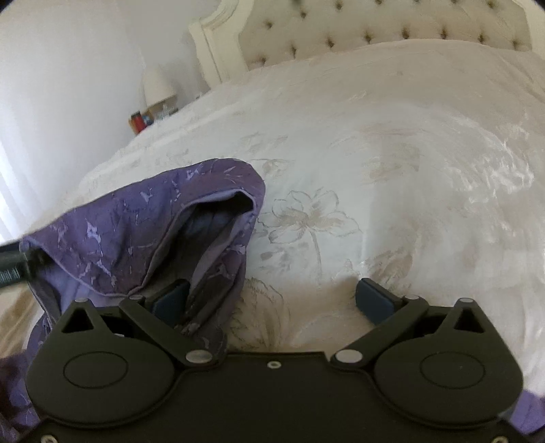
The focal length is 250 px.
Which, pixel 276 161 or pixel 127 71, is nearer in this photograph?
pixel 276 161

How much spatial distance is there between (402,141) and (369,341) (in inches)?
8.28

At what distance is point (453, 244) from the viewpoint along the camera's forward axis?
11.1 centimetres

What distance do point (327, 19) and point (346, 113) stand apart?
30.07 inches

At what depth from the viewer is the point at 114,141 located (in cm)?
125.2

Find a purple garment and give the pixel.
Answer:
(137, 234)

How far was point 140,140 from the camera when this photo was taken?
73.4 centimetres

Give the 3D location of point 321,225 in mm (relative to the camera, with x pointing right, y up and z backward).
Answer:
(29, 1, -163)

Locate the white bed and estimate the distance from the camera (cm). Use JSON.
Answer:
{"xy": [391, 170], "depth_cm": 18.2}

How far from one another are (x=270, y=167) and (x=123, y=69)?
163.9cm

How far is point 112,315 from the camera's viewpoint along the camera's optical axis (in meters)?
0.073

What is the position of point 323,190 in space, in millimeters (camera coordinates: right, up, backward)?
(37, 27, -192)

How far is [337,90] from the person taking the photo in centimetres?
44.3

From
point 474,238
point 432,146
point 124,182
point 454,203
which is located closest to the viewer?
point 474,238

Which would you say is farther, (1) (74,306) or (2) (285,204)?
(2) (285,204)

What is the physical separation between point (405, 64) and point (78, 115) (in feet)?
5.146

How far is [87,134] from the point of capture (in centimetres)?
109.8

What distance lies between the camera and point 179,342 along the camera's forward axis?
0.063 meters

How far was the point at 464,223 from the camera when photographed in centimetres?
11.8
